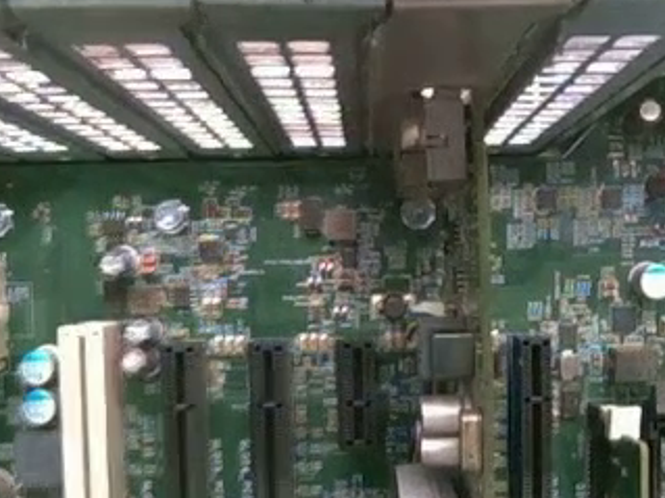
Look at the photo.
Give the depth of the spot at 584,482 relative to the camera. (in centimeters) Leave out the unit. 19.2
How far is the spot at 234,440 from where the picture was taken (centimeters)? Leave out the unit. 19.7
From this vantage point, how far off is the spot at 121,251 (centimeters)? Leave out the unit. 19.8
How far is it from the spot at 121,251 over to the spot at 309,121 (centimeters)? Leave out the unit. 6.5
